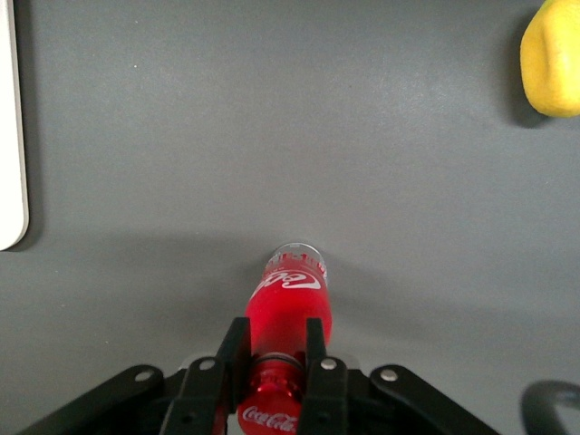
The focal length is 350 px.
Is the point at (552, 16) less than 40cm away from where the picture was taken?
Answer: yes
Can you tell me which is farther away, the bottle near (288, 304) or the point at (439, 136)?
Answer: the point at (439, 136)
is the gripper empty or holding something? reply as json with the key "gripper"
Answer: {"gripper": "holding something"}
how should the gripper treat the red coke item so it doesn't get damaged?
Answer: grip it gently, don't squeeze too hard
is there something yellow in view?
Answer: yes, in the top right corner
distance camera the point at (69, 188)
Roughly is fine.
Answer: 31cm
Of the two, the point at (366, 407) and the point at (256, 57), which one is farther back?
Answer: the point at (256, 57)
